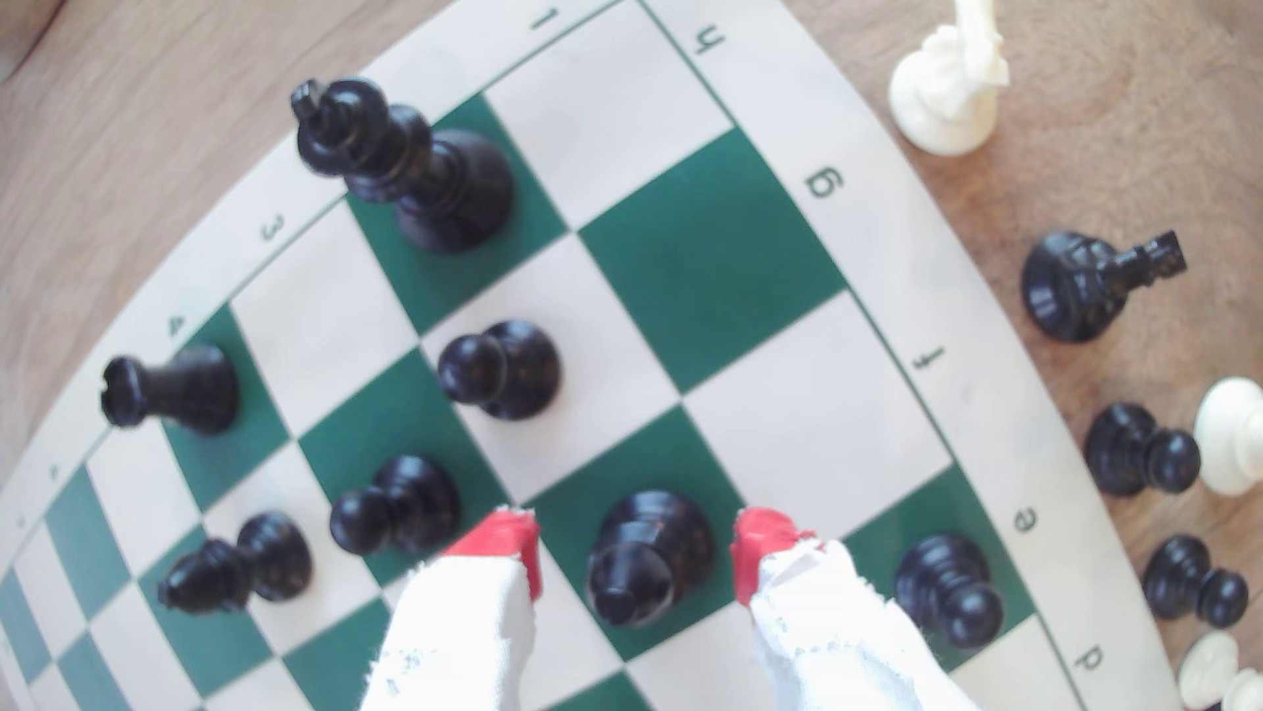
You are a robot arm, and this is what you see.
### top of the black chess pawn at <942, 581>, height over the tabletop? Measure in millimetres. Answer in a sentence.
Measured up from the tabletop, the highest point of the black chess pawn at <942, 581> is at 30 millimetres.

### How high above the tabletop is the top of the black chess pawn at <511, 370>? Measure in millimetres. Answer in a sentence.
Measured up from the tabletop, the highest point of the black chess pawn at <511, 370> is at 30 millimetres.

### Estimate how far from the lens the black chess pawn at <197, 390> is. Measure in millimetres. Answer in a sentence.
From where the picture was taken, the black chess pawn at <197, 390> is about 147 millimetres away.

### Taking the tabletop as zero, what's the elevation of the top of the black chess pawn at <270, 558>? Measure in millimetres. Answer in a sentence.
Measured up from the tabletop, the highest point of the black chess pawn at <270, 558> is at 41 millimetres.

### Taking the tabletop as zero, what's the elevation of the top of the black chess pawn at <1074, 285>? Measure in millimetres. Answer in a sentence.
Measured up from the tabletop, the highest point of the black chess pawn at <1074, 285> is at 37 millimetres.

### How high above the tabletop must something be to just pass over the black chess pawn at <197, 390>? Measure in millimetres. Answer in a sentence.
Measured up from the tabletop, the highest point of the black chess pawn at <197, 390> is at 35 millimetres.

